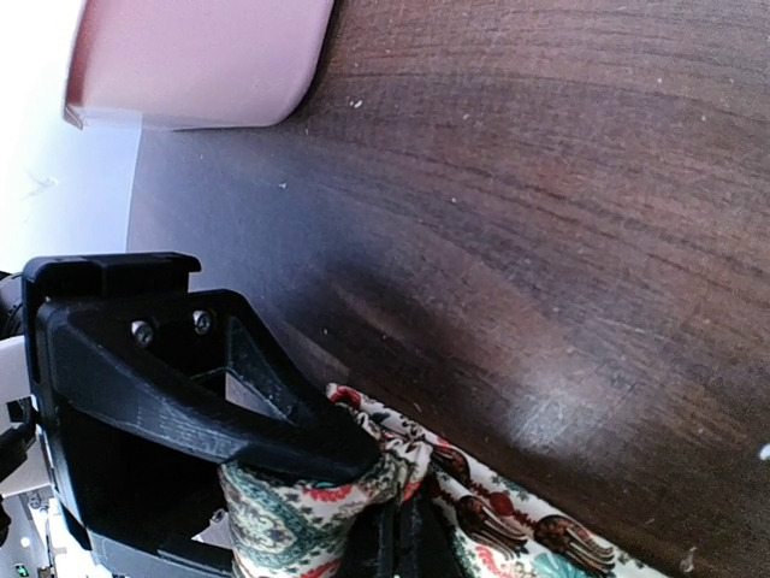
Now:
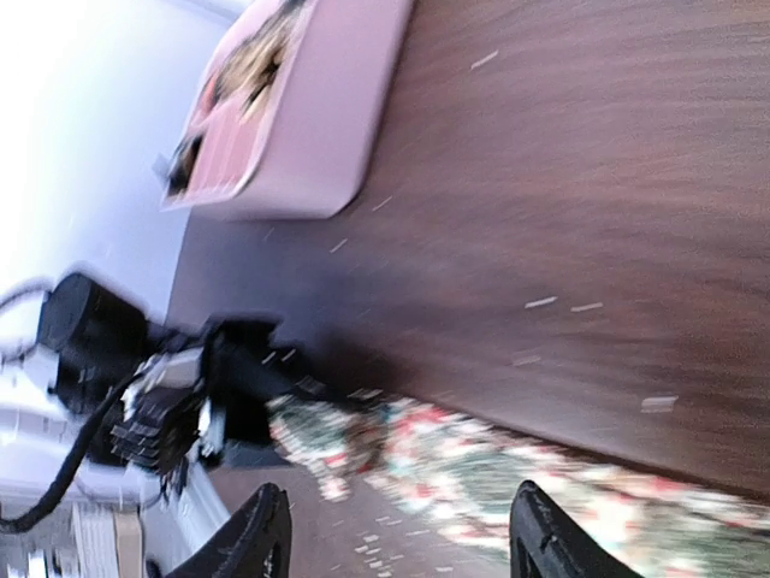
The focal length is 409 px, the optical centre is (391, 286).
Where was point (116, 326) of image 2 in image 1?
moved
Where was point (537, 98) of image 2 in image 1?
out of view
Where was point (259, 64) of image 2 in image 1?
out of view
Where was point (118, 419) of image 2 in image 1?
moved
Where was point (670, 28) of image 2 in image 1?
out of view
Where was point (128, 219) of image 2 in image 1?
[73, 144]
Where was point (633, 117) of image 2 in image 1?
out of view
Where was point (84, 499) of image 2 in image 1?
hidden
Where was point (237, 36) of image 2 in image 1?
out of view
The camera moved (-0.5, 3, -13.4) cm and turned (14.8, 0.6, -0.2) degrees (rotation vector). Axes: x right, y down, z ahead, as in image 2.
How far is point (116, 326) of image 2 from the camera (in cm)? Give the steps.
Same point in image 1: it moved, so can't triangulate
Depth ~ 23.0 cm
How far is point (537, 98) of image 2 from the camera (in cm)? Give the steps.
Same point in image 1: out of view, so can't triangulate
Depth ~ 18.6 cm
